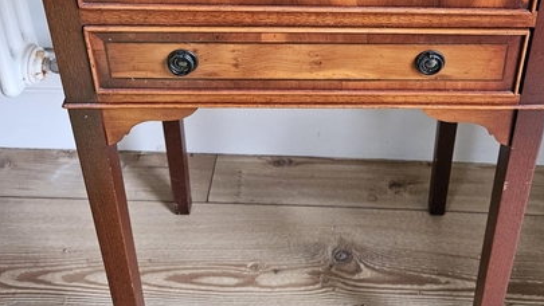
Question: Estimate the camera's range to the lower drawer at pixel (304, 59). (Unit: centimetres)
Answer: It's 98.5 cm away.

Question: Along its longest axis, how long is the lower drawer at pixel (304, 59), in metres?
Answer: Best guess, 0.371 m.

